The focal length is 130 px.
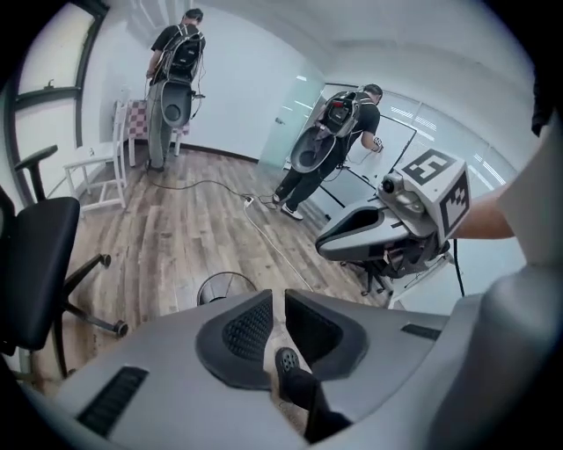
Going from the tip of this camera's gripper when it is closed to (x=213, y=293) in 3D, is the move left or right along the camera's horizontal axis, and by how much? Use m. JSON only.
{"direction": "left", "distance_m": 0.373}

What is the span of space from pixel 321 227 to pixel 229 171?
1622mm

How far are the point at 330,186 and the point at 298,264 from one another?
1367 mm

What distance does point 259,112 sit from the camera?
2.015m

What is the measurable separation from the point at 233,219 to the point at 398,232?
3.951 feet

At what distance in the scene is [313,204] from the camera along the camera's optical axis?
7.862ft

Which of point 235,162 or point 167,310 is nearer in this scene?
point 167,310

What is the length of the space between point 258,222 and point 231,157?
1.937 meters

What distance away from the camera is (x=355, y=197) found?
5.276 feet

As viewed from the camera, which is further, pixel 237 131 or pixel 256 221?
pixel 237 131

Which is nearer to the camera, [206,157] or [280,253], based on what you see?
[280,253]

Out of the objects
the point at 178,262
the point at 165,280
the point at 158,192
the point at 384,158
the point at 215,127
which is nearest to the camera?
the point at 165,280

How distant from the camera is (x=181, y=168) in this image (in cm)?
143.3

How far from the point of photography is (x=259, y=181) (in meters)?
2.093

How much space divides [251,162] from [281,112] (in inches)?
47.56

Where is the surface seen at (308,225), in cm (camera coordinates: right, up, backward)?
(38.7, 0.7, -170.5)

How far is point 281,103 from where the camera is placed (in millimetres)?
2026

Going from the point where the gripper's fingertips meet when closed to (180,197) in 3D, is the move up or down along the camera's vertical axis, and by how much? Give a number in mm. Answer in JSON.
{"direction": "up", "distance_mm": 324}

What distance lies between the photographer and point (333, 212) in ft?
7.040

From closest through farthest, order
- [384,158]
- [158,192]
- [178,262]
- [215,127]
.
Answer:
[178,262], [158,192], [384,158], [215,127]

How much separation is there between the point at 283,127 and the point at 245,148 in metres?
0.886

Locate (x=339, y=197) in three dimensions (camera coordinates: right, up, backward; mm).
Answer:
(872, 414, -1794)

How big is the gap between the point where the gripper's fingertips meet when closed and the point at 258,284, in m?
0.797

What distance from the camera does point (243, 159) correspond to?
8.605 feet

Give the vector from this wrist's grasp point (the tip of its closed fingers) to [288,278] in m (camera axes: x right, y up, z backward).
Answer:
(0.071, -0.343, -0.855)

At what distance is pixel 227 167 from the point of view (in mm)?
2009

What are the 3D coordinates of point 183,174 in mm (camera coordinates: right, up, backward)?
(-1155, 628, -1353)
